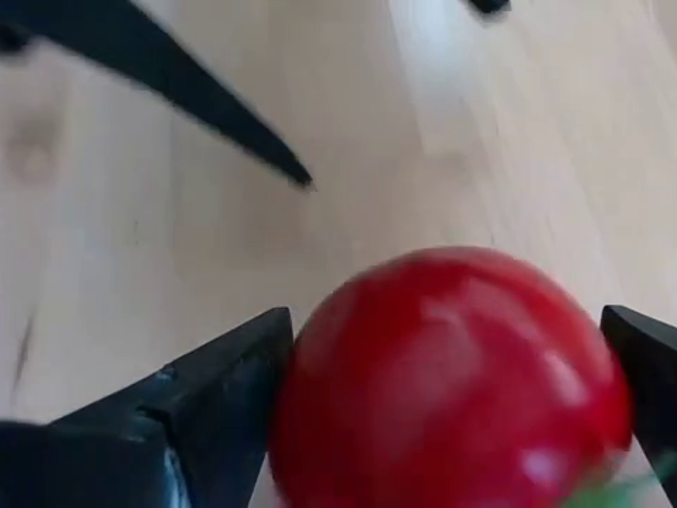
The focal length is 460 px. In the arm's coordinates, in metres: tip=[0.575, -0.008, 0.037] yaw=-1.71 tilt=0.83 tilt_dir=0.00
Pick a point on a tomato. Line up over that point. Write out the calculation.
Tomato: at (454, 404)
Spot straight below the gripper: (446, 333)
Gap right in the image ≈ 0.003 m
Gap up in the image ≈ -0.022 m
Image right, in the arm's axes = (cos(yaw), sin(yaw)) = (cos(-1.71), sin(-1.71)) = (-0.139, -0.990)
Image up, in the arm's axes = (-sin(yaw), cos(yaw)) = (0.990, -0.139)
Move = gap right × image right + gap up × image up = 0.003 × (-0.139, -0.990) + (-0.022) × (0.990, -0.139) = (-0.022, 0.000) m
Goal = tip + move = (0.575, -0.008) + (-0.022, 0.000) = (0.553, -0.008) m
Distance to move = √((-0.022)² + 0.000²) = 0.022 m
Lined up already (within 0.02 m)? 0.022 ≥ 0.02, so no
